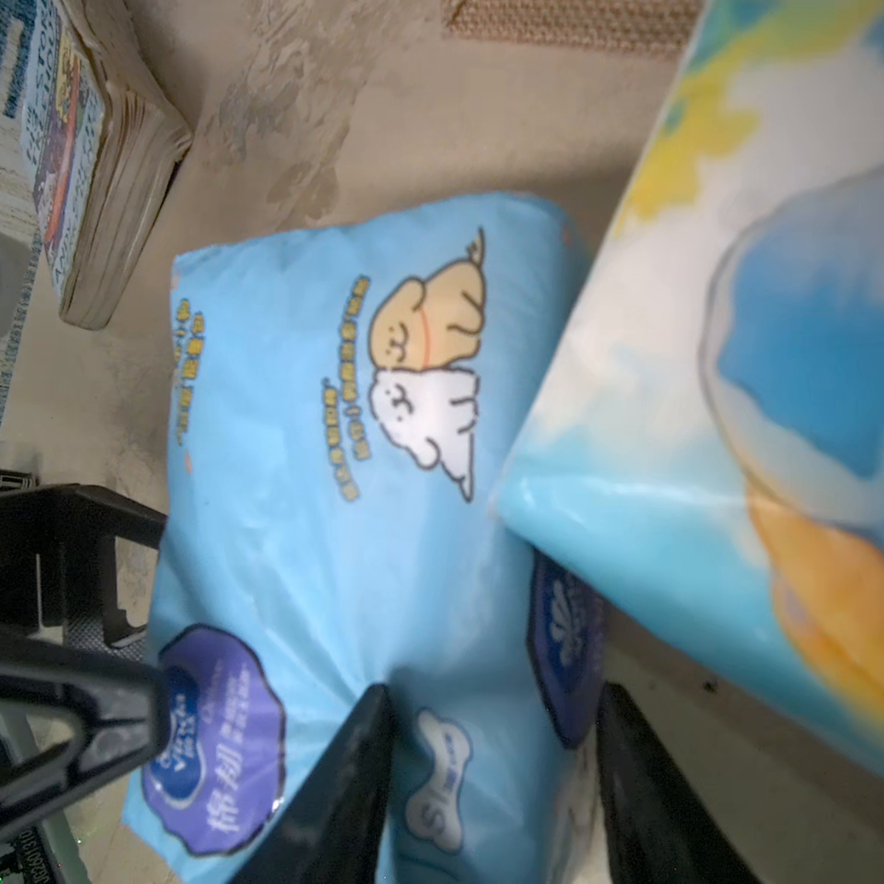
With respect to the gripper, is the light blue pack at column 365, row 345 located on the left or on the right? left
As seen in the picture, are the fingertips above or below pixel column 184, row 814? above
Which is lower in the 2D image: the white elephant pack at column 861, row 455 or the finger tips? the finger tips
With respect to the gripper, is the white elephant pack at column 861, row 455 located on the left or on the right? right
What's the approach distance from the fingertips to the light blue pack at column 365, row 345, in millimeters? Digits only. 28
